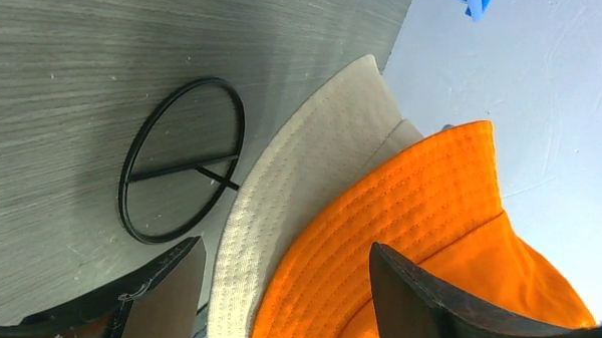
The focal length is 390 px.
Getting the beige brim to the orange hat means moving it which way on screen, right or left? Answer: Right.
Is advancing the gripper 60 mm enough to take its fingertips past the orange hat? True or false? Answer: True.
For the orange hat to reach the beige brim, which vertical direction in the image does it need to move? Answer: Up.
